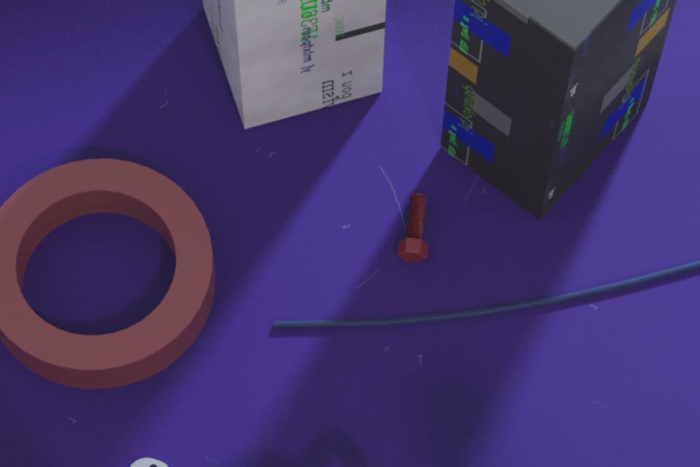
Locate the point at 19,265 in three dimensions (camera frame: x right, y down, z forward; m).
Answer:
(-0.158, 0.015, 0.970)

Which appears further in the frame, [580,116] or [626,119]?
[626,119]

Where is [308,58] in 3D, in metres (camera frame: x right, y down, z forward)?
(-0.020, -0.084, 0.977)

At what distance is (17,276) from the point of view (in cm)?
96.0

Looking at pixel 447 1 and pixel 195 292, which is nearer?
pixel 195 292

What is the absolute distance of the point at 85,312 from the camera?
0.975 meters

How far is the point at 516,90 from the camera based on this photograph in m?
0.914

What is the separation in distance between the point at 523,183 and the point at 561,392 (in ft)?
0.337

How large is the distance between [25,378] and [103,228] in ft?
0.281

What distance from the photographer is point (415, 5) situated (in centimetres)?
105.2

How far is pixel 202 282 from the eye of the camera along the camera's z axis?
95.6 cm

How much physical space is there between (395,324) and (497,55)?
147mm

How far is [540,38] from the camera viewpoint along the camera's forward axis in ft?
2.836

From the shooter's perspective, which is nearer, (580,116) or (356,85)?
(580,116)

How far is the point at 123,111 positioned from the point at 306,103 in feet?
0.305

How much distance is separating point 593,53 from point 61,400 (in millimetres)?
298

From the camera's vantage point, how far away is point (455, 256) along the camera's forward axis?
3.245 ft

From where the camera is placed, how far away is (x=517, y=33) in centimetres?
87.5

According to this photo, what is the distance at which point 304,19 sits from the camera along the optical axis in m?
0.943

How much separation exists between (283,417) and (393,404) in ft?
0.171

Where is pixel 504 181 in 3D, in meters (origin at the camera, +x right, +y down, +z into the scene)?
(0.076, -0.026, 0.992)
